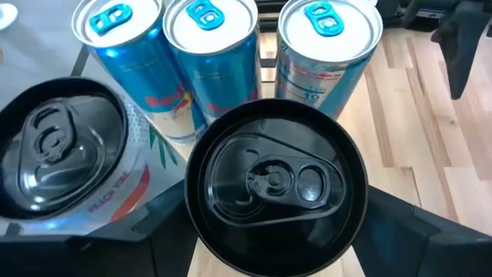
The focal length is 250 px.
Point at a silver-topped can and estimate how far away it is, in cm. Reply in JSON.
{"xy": [330, 30], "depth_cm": 12.4}
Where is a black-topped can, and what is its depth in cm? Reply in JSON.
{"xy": [275, 179], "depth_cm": 8.3}
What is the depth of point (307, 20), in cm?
12.8
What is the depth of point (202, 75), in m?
0.14
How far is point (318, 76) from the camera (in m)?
0.13
